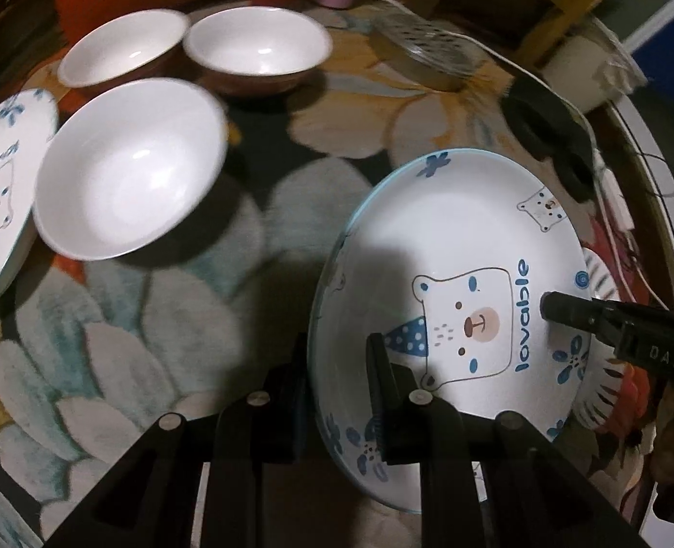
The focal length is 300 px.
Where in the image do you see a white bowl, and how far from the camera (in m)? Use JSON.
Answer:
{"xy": [128, 171], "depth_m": 0.142}

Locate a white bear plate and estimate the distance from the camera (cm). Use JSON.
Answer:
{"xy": [467, 245], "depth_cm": 15.4}

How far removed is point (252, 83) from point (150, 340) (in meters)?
0.17

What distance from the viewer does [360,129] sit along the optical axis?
22.4cm

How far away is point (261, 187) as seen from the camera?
0.18 meters

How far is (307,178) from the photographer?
196 millimetres

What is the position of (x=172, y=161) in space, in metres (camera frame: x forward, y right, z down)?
(0.148, -0.098, -0.065)

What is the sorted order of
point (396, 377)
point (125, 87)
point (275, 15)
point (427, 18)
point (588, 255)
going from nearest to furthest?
point (396, 377)
point (125, 87)
point (275, 15)
point (588, 255)
point (427, 18)

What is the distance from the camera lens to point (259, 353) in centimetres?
15.7

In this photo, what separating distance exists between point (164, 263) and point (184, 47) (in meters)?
0.18

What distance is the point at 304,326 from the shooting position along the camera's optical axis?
6.68 inches

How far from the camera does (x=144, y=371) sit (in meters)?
0.13

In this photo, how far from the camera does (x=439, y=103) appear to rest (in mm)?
272

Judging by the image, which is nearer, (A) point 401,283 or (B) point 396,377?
(B) point 396,377

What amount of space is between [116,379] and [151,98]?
0.537ft

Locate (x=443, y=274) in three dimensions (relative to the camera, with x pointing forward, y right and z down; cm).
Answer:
(14.9, 5.6, 0.0)

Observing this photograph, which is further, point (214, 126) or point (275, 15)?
point (275, 15)

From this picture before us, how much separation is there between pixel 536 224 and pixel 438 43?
0.26 m

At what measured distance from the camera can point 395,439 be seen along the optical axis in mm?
68
